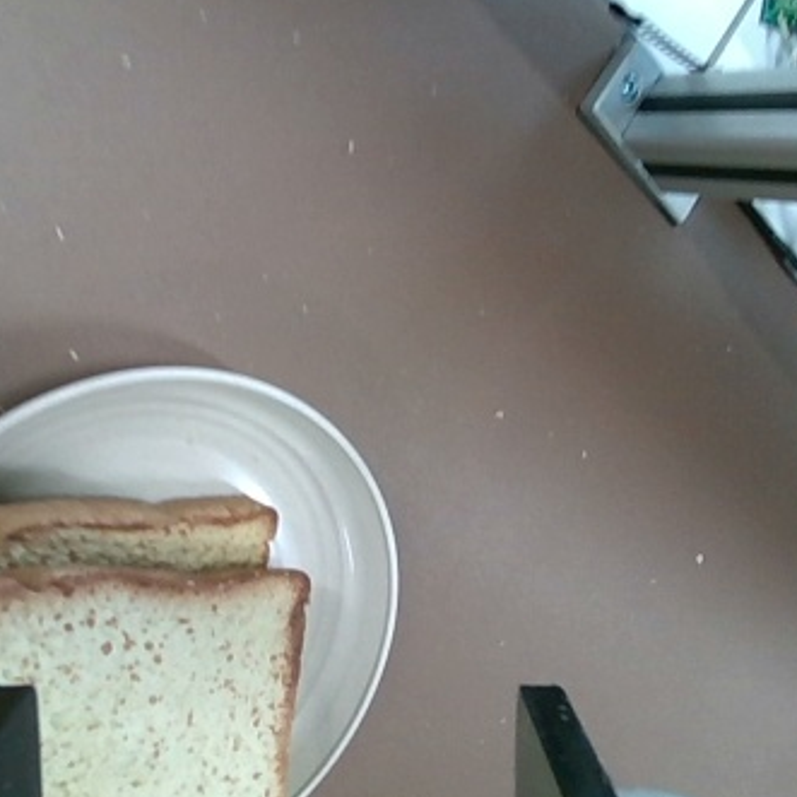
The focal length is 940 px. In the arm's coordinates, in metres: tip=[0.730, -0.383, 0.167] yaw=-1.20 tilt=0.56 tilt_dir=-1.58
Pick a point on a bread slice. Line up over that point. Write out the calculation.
Bread slice: at (215, 530)
Spot straight below the gripper: (53, 439)
Offset right in the picture ≈ 0.052 m
Offset up in the picture ≈ -0.044 m
Picture right, in the arm's axes = (cos(yaw), sin(yaw)) = (cos(-1.20), sin(-1.20)) = (0.362, -0.932)
Picture up, in the arm's axes = (-sin(yaw), cos(yaw)) = (0.932, 0.362)
Move = offset right × picture right + offset up × picture up = 0.052 × (0.362, -0.932) + (-0.044) × (0.932, 0.362) = (-0.022, -0.064) m
Target = tip + move = (0.730, -0.383) + (-0.022, -0.064) = (0.708, -0.447) m
Distance to move = √((-0.022)² + (-0.064)²) = 0.068 m
Lined up to begin with (within 0.02 m)? 0.068 ≥ 0.02, so no
